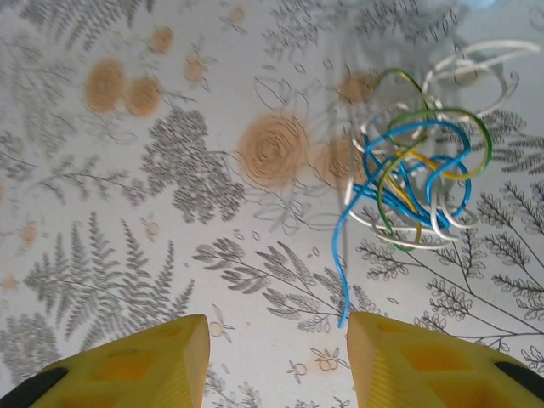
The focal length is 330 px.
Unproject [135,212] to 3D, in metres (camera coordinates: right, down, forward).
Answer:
(-0.091, 0.006, 0.216)

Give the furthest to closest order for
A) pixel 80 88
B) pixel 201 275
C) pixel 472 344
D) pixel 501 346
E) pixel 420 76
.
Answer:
pixel 80 88, pixel 201 275, pixel 420 76, pixel 501 346, pixel 472 344

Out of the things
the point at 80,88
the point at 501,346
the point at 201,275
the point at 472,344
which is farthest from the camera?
the point at 80,88

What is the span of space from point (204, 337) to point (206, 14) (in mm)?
197

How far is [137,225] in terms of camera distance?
215 mm

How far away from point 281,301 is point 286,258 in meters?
0.022

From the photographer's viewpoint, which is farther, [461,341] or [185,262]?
[185,262]

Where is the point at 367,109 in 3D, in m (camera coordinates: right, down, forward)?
(0.046, -0.047, 0.163)

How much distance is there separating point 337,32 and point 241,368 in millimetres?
185

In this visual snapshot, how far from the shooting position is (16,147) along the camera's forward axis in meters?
0.275

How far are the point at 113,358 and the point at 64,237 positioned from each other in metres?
0.210

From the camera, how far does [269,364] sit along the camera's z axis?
17.1 centimetres

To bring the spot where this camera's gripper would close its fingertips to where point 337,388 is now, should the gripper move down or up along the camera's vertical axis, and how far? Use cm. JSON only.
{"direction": "down", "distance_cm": 5.3}

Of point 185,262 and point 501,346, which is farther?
point 185,262

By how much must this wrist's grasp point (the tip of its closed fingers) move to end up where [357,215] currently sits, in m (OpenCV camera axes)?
(0.039, -0.030, 0.067)

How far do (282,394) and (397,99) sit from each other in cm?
15.7

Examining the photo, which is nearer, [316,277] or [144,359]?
[144,359]

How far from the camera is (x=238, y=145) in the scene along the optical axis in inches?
7.49

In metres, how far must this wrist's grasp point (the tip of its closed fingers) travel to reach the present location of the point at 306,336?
0.079

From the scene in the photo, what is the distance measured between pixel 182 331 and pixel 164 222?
0.447 feet

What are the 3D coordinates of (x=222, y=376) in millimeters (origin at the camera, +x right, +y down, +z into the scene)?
(-29, 95, 181)

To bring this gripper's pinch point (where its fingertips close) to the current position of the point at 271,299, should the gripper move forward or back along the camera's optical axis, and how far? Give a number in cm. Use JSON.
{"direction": "forward", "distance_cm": 8.1}

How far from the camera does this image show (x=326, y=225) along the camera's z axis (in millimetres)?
166

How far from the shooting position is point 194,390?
0.079 metres

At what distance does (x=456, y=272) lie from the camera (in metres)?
0.142

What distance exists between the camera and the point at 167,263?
0.665 feet

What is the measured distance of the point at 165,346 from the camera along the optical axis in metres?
0.073
